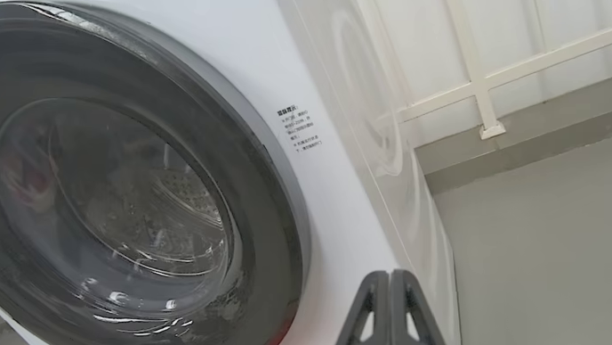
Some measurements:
* **pixel [531, 263] depth (from camera):** 81 centimeters.
* **pixel [515, 149] depth:** 119 centimeters.
* **viewer distance to pixel [489, 314]:** 74 centimeters.
* **pixel [126, 53] z-depth:** 42 centimeters.
* **pixel [30, 26] camera depth:** 44 centimeters.
* **nearest pick (pixel [375, 251], pixel [345, 31]):** Pixel [375, 251].
